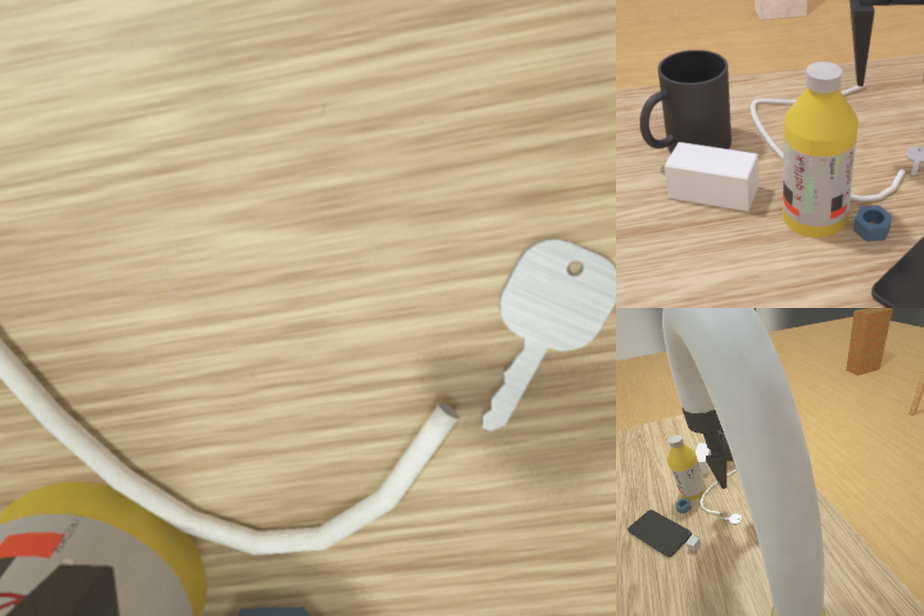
(1) distance camera the key seen at (551, 311)
a: 26 centimeters b: 40 centimeters c: 17 centimeters
Solution: c
(2) What's the straight distance from the spot at (82, 25) over to the key seen at (551, 311)?
a: 13 centimeters b: 3 centimeters c: 2 centimeters d: 6 centimeters
Solution: a
(3) Depth of the spot at (330, 304) from the viewer?
a: 28 centimeters b: 18 centimeters
Solution: b
(4) The spot at (82, 25) or the spot at (530, 499): which one is nearer the camera?
a: the spot at (82, 25) b: the spot at (530, 499)
Solution: a
(5) What is the distance between the camera and the spot at (587, 590)?
a: 20 centimeters b: 9 centimeters
Solution: a
(6) Estimate, in the real 3D scene, the distance from the spot at (330, 304) to the spot at (587, 590).
a: 72 centimeters b: 11 centimeters c: 39 centimeters d: 21 centimeters
Solution: b
(7) Could you estimate how much farther the spot at (236, 581) is from the camera than the spot at (272, 216)? No need to be exact.
Solution: 4 centimeters
